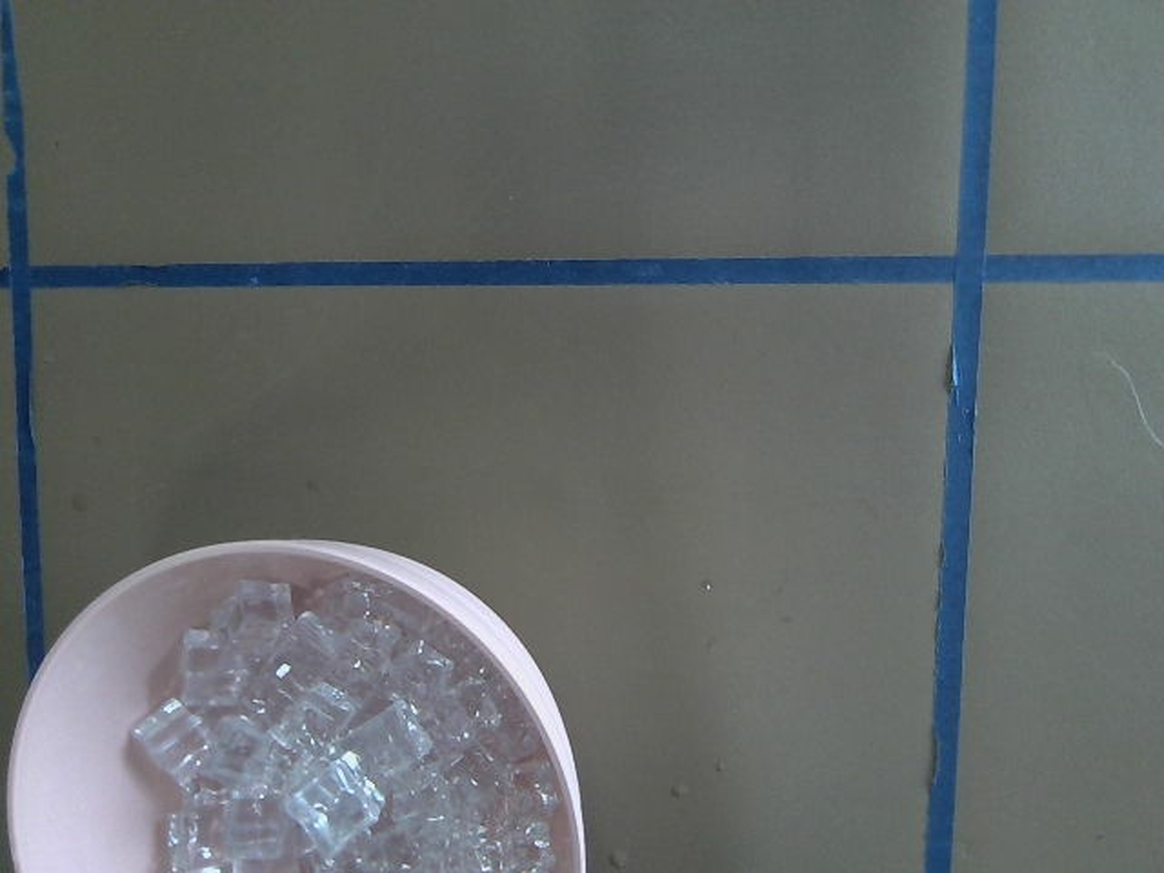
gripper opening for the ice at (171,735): 0.028 m
